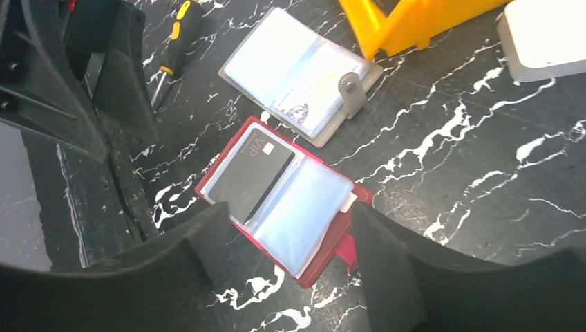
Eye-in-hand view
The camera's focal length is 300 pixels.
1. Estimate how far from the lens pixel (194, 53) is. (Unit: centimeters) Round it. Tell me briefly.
Close to 39 centimetres.
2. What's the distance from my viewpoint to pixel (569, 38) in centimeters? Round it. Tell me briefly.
I'd say 24 centimetres.
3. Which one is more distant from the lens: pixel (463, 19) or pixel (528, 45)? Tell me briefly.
It would be pixel (463, 19).
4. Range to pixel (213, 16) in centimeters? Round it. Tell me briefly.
Its depth is about 40 centimetres.
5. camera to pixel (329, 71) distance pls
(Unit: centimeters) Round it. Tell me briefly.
It's about 31 centimetres away.
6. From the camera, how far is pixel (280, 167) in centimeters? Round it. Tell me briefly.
Roughly 29 centimetres.
